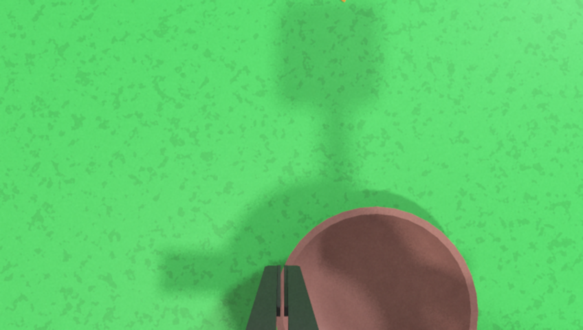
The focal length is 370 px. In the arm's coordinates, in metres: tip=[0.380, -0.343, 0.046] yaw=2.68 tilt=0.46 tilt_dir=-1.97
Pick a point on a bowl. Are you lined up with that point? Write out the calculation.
Bowl: at (383, 274)
Spot straight below the gripper: (285, 252)
Error right in the picture ≈ 0.046 m
Error up in the picture ≈ -0.009 m
Picture right, in the arm's axes = (cos(yaw), sin(yaw)) = (cos(2.68), sin(2.68)) = (-0.895, 0.445)
Picture up, in the arm's axes = (-sin(yaw), cos(yaw)) = (-0.445, -0.895)
Move = error right × picture right + error up × picture up = 0.046 × (-0.895, 0.445) + (-0.009) × (-0.445, -0.895) = (-0.037, 0.029) m
New position = tip + move = (0.380, -0.343) + (-0.037, 0.029) = (0.343, -0.314) m
Distance to move = √((-0.037)² + 0.029²) = 0.047 m
Lined up (within 0.02 m)? 0.047 ≥ 0.02, so no
